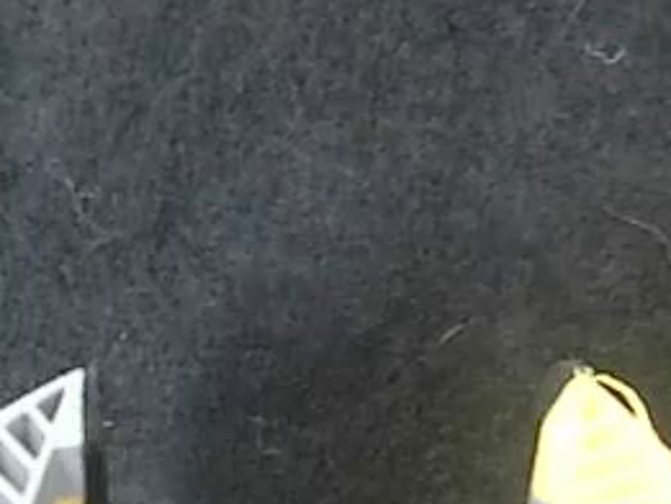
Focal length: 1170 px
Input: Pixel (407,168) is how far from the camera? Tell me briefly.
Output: The depth of pixel (407,168) is 14.0 cm.
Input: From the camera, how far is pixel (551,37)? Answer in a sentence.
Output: The distance from the camera to pixel (551,37) comes out to 14.0 cm.
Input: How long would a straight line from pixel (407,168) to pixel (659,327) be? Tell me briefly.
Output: distance from pixel (407,168) to pixel (659,327) is roughly 3.4 cm
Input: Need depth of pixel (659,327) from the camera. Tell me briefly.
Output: Pixel (659,327) sits 14.2 cm from the camera.
